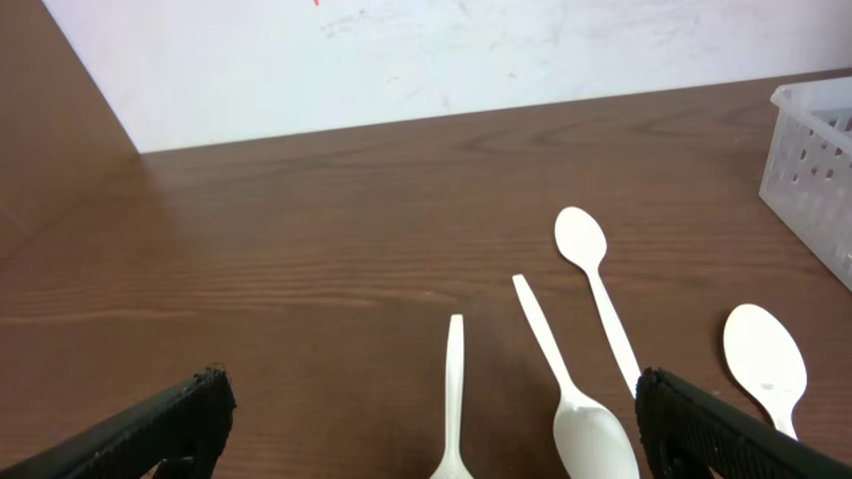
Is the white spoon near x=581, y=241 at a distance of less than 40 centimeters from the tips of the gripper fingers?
Yes
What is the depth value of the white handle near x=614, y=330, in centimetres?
28.4 centimeters
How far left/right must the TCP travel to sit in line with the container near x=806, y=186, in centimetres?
26.6 centimeters right
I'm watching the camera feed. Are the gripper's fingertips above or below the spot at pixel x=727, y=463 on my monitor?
Above
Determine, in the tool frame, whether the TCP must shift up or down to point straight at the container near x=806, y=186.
Down
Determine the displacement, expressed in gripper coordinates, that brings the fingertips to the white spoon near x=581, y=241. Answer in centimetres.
12.2 centimeters right, 8.2 centimeters down, 24.1 centimeters forward
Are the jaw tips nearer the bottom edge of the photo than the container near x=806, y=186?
Yes
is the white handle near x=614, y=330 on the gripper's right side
Yes
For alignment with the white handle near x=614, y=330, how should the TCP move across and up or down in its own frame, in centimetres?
12.2 centimeters right, 10.6 centimeters down
